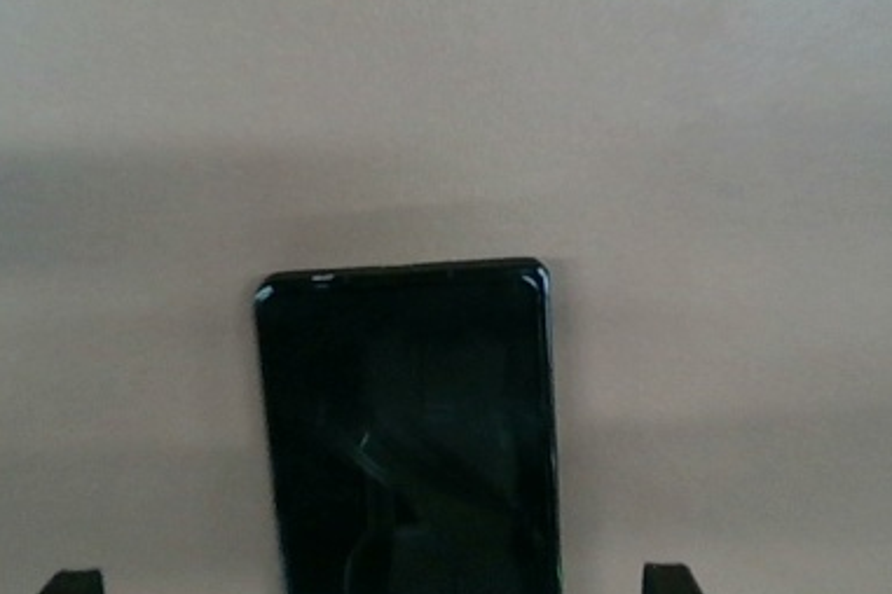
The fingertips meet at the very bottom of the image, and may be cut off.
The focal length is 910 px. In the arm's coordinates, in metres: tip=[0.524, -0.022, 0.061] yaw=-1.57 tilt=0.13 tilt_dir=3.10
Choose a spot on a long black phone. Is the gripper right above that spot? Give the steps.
Long black phone: pixel (415, 525)
Where the gripper would land: (395, 440)
Offset right in the image ≈ 0.005 m
Offset up in the image ≈ -0.023 m
Image right, in the arm's axes = (cos(yaw), sin(yaw)) = (cos(-1.57), sin(-1.57)) = (0.001, -1.000)
Image up, in the arm's axes = (-sin(yaw), cos(yaw)) = (1.000, 0.001)
Move = offset right * image right + offset up * image up = 0.005 * (0.001, -1.000) + (-0.023) * (1.000, 0.001) = (-0.023, -0.005) m
Goal = tip + move = (0.524, -0.022) + (-0.023, -0.005) = (0.501, -0.027) m
Distance to move = sqrt((-0.023)^2 + (-0.005)^2) = 0.024 m
Lined up (within 0.02 m)? 0.024 >= 0.02, so no
